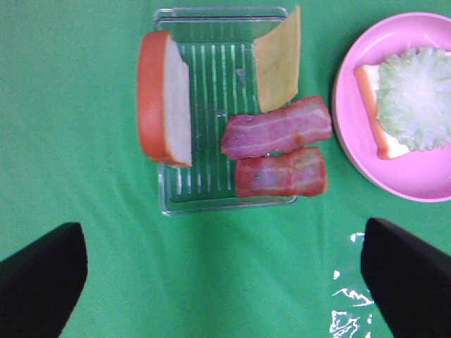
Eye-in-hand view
In the frame, the plate near (416, 176) relative to the bread slice near (163, 73) is on the right.
If the robot picked up the cheese slice near (277, 48), it would carry it to the bread slice near (163, 73) by moving it to the left in the frame.
to line up with the gripper, the green cloth near (271, 271) should go in the frame to the left.
the on-screen vertical direction for getting the tray near (215, 36) to the green cloth near (271, 271) is down
The plate near (416, 176), when compared with the tray near (215, 36) in the photo, sits on the right.
Pushing the plate near (416, 176) to the bread slice near (163, 73) moves it, in depth from the camera, closer
